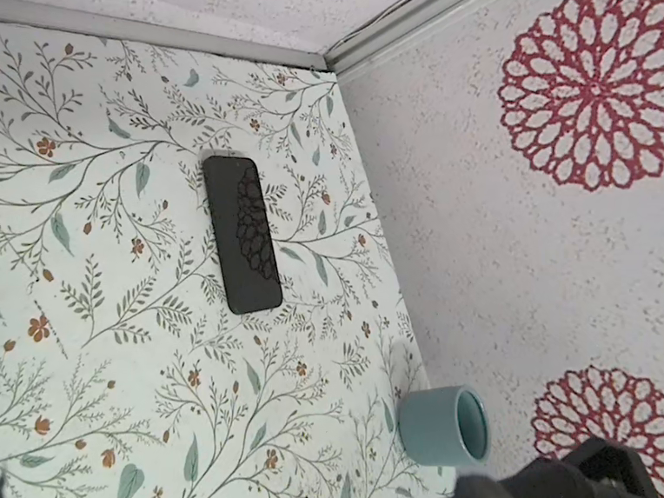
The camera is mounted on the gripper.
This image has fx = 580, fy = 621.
- What's the distance to the black phone at (244, 235) from the camera position? I need it in mm.
- 558 mm.
- Give me the range from the camera to the teal cup at (446, 427). I need it in mm.
- About 660 mm.
- What's the z-distance of pixel (24, 228) from the camera? I need it in mm.
- Depth: 394 mm.
- how much behind pixel (61, 34) is pixel (300, 87)
I need it in mm.
- 238 mm farther.
- What's the range from the camera to pixel (149, 485)? I need it in mm.
- 430 mm or so.
